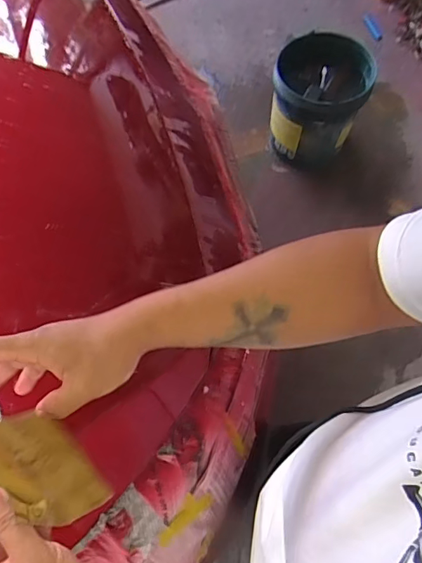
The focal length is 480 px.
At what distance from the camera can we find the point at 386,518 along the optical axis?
31.2cm

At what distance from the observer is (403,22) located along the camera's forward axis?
7.512ft

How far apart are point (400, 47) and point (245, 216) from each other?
1.647 meters

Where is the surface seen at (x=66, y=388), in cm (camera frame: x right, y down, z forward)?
(-12.1, 9.0, 39.3)

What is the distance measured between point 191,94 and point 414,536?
92.7 cm

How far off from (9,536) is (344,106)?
1.568 metres

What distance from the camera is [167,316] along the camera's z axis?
0.421 m

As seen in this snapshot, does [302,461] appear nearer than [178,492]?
Yes

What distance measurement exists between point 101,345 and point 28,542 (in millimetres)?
158

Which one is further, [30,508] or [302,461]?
[302,461]

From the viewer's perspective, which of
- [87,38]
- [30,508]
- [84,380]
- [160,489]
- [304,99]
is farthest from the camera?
[304,99]

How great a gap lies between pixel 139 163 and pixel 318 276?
30.86 inches

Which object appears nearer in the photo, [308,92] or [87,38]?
[87,38]

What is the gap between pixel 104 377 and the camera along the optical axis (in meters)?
0.404

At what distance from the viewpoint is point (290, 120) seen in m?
1.688

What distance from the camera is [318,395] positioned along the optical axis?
1.501m

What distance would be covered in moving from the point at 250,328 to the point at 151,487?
262mm

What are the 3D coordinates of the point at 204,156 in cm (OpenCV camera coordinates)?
(-1.3, -22.5, 90.1)

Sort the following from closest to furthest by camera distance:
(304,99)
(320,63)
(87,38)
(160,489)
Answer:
(160,489)
(87,38)
(304,99)
(320,63)

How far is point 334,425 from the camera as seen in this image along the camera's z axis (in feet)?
1.568

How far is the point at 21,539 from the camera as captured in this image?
11.91 inches

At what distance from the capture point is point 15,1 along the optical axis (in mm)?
1463

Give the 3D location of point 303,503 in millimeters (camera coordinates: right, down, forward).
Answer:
(83, 200, 427)
